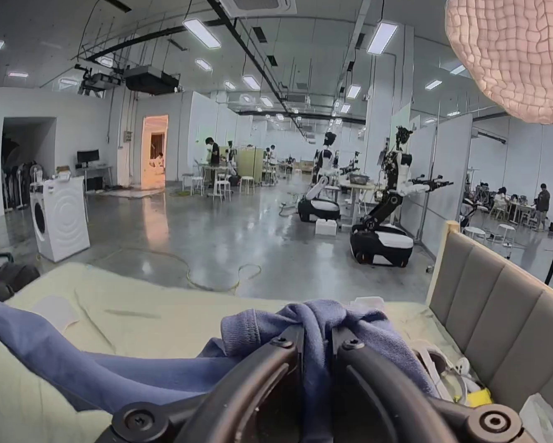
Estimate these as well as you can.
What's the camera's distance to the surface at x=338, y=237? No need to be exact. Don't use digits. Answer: Ten feet
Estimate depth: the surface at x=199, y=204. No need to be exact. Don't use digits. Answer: Sixteen feet
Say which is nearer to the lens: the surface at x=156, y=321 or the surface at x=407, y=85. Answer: The surface at x=156, y=321
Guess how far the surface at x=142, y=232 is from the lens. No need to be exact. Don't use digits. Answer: Ten feet
